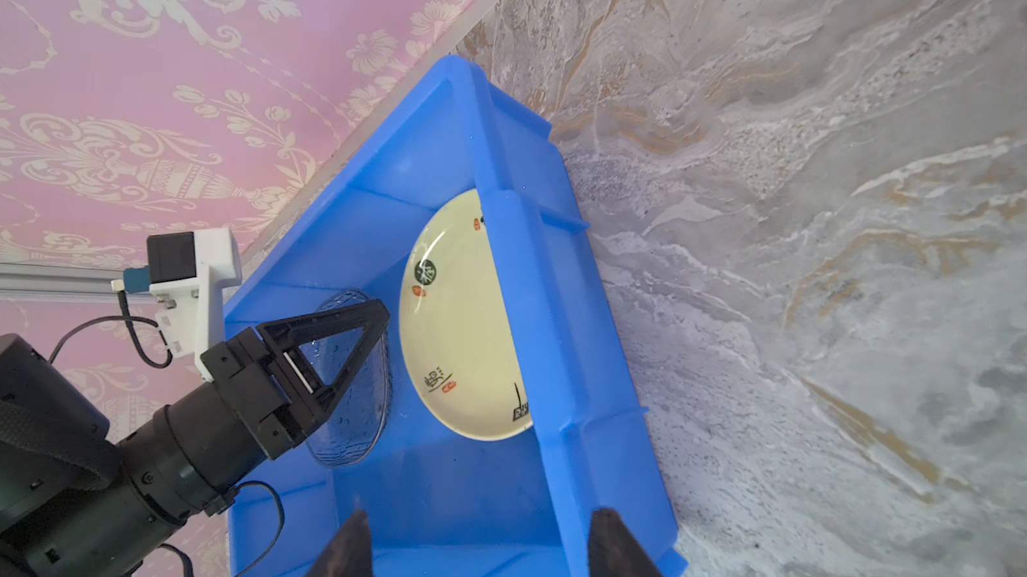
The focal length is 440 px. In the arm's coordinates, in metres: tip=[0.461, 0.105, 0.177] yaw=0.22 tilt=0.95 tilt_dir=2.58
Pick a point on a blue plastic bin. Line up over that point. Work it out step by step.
Blue plastic bin: pixel (481, 512)
Going straight down, the gripper lands at: (712, 434)
Error right in the picture ≈ -0.150 m
Error up in the picture ≈ -0.065 m
Picture right, in the arm's axes = (cos(yaw), sin(yaw)) = (cos(0.22), sin(0.22)) = (0.976, 0.218)
Picture up, in the arm's axes = (-sin(yaw), cos(yaw)) = (-0.218, 0.976)
Move = error right · picture right + error up · picture up = -0.150 · (0.976, 0.218) + (-0.065) · (-0.218, 0.976) = (-0.132, -0.096) m
New position = tip + move = (0.461, 0.105) + (-0.132, -0.096) = (0.329, 0.009) m
Distance to move = √((-0.132)² + (-0.096)²) = 0.163 m
Already lined up (within 0.02 m)? 0.163 ≥ 0.02, so no
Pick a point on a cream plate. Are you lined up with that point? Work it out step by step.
Cream plate: pixel (459, 353)
Going straight down, the gripper lands at: (712, 434)
Error right in the picture ≈ -0.161 m
Error up in the picture ≈ 0.036 m
Picture right, in the arm's axes = (cos(yaw), sin(yaw)) = (cos(0.22), sin(0.22)) = (0.976, 0.218)
Picture up, in the arm's axes = (-sin(yaw), cos(yaw)) = (-0.218, 0.976)
Move = error right · picture right + error up · picture up = -0.161 · (0.976, 0.218) + 0.036 · (-0.218, 0.976) = (-0.165, 0.000) m
New position = tip + move = (0.461, 0.105) + (-0.165, 0.000) = (0.296, 0.105) m
Distance to move = √((-0.165)² + 0.000²) = 0.165 m
Lined up (within 0.02 m)? 0.165 ≥ 0.02, so no
